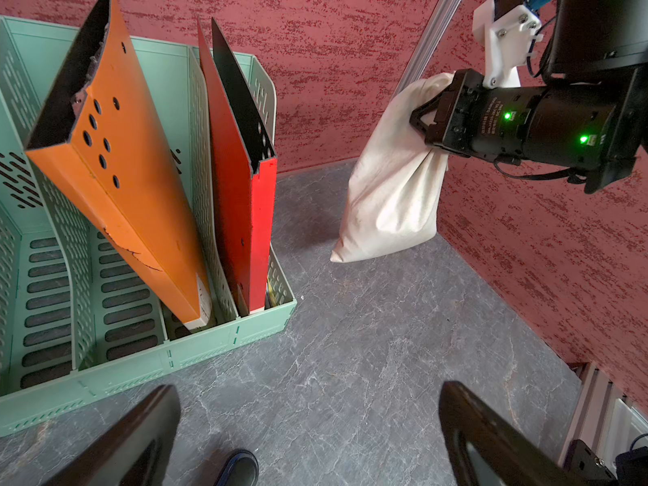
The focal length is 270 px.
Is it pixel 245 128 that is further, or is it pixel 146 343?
pixel 146 343

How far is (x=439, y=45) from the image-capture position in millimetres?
683

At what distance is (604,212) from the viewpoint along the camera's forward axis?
563mm

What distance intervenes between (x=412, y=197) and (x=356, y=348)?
25.8cm

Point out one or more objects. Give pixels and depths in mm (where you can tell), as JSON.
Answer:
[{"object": "green file rack", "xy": [49, 235]}, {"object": "soil bag", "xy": [391, 190], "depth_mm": 345}]

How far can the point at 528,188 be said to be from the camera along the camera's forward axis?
0.639 meters

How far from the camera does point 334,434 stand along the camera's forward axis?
378mm

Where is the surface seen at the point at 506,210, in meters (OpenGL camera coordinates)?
(0.436, 0.074, -0.684)

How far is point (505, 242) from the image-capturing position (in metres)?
0.705

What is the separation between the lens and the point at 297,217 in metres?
0.602

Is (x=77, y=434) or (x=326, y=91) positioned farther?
(x=326, y=91)

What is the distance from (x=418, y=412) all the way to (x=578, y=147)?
0.391m

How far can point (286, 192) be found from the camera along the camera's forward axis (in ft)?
2.095

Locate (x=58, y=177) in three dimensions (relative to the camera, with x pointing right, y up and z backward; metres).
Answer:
(-0.138, 0.032, -0.133)

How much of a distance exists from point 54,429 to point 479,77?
1.808 feet

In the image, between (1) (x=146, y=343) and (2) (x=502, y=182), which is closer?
(1) (x=146, y=343)

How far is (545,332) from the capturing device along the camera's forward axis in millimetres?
699

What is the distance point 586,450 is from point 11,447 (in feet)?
2.660
